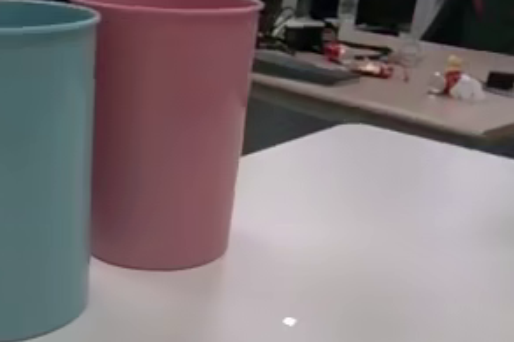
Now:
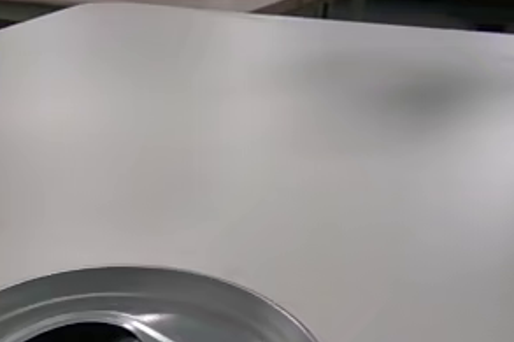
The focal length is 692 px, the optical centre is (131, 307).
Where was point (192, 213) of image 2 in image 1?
[423, 340]
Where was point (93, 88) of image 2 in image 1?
[355, 219]
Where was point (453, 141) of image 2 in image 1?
out of view
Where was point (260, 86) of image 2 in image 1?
[489, 238]
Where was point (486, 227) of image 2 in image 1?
out of view
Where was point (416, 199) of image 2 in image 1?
out of view
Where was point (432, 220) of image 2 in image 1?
out of view
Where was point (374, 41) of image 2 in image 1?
out of view
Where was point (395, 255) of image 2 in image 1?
out of view
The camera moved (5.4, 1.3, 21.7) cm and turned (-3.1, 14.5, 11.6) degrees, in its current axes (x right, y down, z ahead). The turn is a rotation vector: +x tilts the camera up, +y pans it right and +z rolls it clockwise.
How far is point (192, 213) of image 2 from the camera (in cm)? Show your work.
In image 1: (423, 340)
Lens distortion: small
With the camera's turn undone = (423, 340) rotated by (3.1, -14.5, -11.6) degrees = (231, 263)
Disparity in y = 263 − 213 = 50 px
Pixels from centre = 263 − 307 = -44 px
Depth = (focal length × move down − pixels from centre × move ahead) ÷ disparity = (692 × 1.3 − (-44) × 21.7) ÷ 50 = (899.6 − (-954.8)) ÷ 50 = 1854.4 ÷ 50 = 37.1 cm
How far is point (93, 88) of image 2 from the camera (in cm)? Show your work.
In image 1: (355, 219)
Lens distortion: small
With the camera's turn undone = (355, 219) rotated by (3.1, -14.5, -11.6) degrees = (150, 161)
Disparity in y = 161 − 88 = 73 px
Pixels from centre = 161 − 307 = -146 px
Depth = (focal length × move down − pixels from centre × move ahead) ÷ disparity = (692 × 1.3 − (-146) × 21.7) ÷ 73 = (899.6 − (-3168.2)) ÷ 73 = 4067.8 ÷ 73 = 55.7 cm
